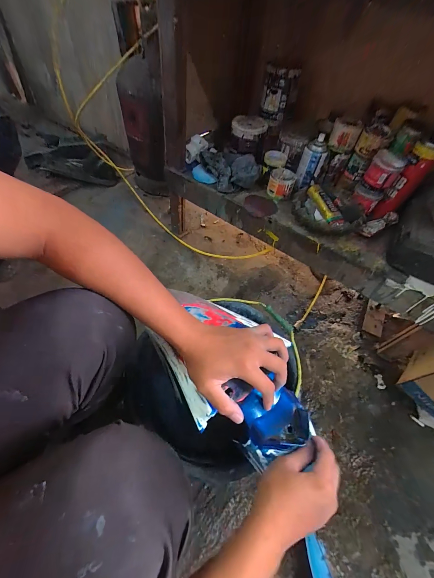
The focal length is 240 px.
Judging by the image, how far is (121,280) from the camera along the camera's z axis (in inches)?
11.70

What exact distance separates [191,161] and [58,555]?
2.745 ft

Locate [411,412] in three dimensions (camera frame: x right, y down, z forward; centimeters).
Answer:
(55.1, 35.1, 69.4)

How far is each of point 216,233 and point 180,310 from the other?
0.730 metres

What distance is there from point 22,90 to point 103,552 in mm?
2195

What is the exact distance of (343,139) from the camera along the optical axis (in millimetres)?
652

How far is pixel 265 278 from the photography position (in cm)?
92.2

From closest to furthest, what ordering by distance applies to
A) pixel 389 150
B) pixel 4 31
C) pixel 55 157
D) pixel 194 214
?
pixel 389 150 < pixel 194 214 < pixel 55 157 < pixel 4 31

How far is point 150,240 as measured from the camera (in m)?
0.972

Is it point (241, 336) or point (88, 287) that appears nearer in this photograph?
point (88, 287)

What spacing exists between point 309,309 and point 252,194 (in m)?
0.442

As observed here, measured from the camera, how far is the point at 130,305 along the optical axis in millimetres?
312

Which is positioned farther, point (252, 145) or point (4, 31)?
point (4, 31)

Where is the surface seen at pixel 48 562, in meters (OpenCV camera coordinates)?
(-0.111, 0.181, 0.162)

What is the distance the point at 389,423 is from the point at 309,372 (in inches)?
9.12

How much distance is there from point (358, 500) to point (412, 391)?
0.939 ft

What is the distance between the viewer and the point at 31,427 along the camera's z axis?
289mm

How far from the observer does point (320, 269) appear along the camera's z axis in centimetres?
67.6

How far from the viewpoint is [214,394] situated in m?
0.307

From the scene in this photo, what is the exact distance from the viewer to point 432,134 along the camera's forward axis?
1.854 feet

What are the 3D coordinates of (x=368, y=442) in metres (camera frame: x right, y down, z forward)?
(0.391, 0.397, 0.632)

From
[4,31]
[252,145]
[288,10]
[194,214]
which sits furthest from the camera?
[4,31]

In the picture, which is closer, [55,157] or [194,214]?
[194,214]
